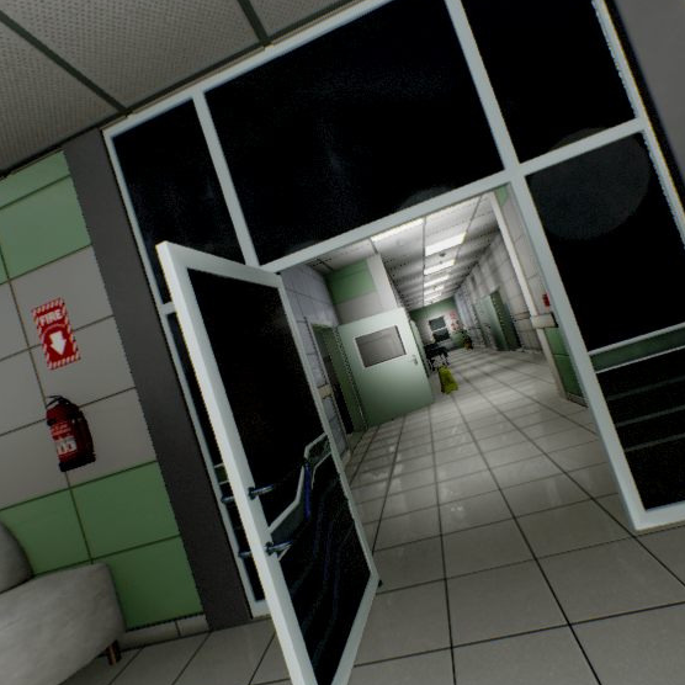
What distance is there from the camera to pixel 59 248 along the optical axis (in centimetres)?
274

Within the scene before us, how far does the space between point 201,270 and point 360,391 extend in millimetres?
6032

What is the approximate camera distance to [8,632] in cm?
213

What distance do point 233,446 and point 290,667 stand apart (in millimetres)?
829

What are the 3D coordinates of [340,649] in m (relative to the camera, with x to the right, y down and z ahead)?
(0.00, 1.38, 1.76)

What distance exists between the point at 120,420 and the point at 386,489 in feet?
8.18

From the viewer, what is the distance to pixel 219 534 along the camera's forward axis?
2.48 meters

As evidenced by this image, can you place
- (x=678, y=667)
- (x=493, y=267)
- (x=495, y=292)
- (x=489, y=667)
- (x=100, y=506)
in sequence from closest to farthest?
(x=678, y=667), (x=489, y=667), (x=100, y=506), (x=493, y=267), (x=495, y=292)

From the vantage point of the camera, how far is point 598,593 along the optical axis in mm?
1714

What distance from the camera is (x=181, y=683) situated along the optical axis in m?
2.09

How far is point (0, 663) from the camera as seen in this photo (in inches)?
81.9

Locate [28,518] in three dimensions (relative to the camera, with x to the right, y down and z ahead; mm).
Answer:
(-2178, 1226, 2804)

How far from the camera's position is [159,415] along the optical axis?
2.56 meters

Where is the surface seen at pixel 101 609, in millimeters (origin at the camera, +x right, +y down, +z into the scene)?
(-1476, 1643, 2461)

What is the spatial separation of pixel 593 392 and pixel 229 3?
9.20 feet

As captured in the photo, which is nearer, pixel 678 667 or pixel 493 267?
pixel 678 667

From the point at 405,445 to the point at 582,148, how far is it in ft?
13.6

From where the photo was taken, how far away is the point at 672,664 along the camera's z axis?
130cm

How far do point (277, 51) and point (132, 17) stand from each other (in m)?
0.79

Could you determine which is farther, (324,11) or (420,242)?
(420,242)

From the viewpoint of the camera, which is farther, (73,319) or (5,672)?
(73,319)

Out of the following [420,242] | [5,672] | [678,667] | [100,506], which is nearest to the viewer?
[678,667]

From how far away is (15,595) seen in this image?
2.38 meters
